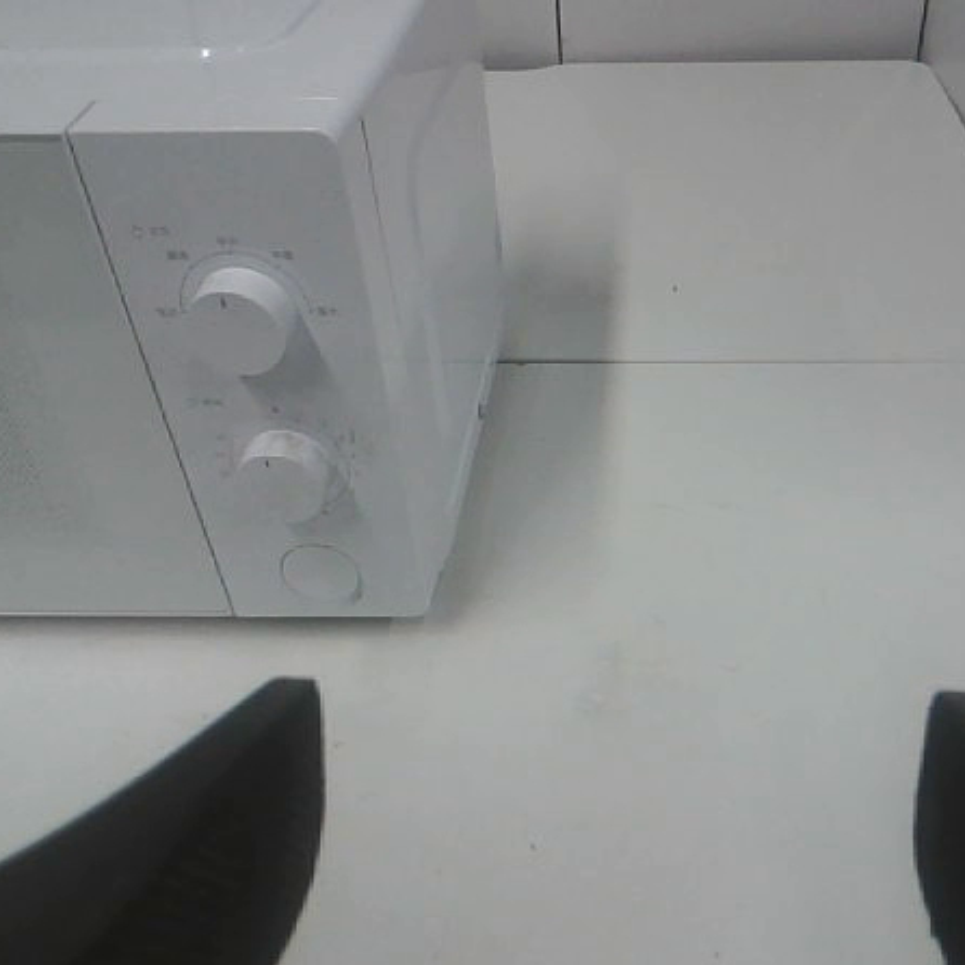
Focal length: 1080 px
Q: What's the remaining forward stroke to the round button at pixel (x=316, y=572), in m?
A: 0.338 m.
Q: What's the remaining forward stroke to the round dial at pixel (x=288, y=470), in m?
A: 0.305 m.
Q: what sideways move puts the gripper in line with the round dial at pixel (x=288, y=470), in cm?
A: Left by 13.0 cm.
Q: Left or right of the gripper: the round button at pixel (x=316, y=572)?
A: Left.
